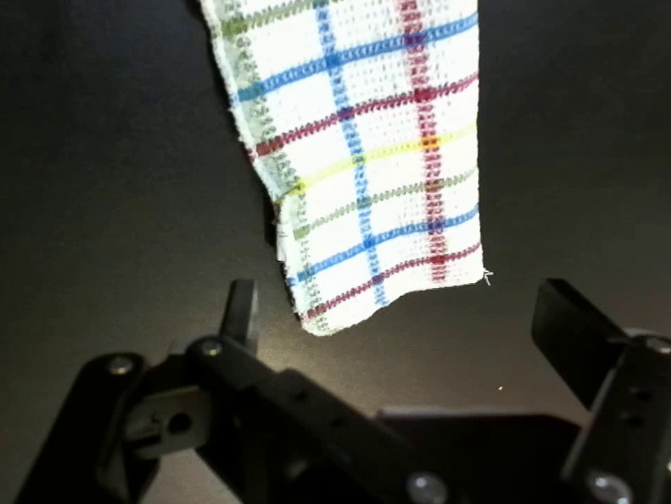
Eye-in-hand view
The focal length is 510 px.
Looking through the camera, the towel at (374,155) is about 29.3 centimetres away.
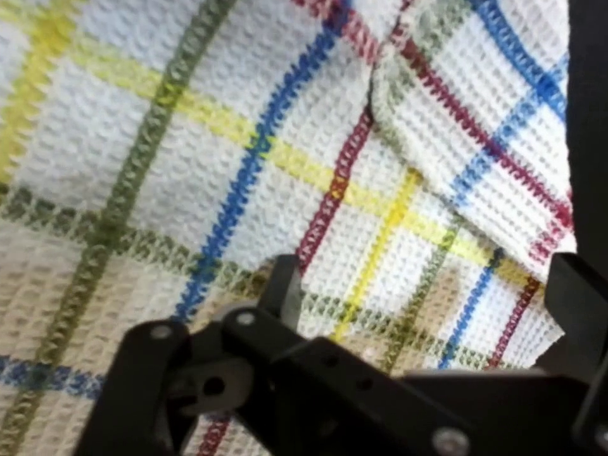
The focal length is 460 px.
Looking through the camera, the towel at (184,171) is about 14.0 centimetres away.
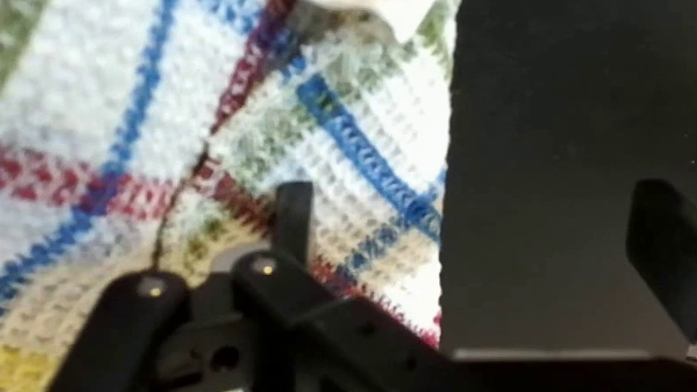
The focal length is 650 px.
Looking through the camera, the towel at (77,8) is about 10.4 centimetres away.
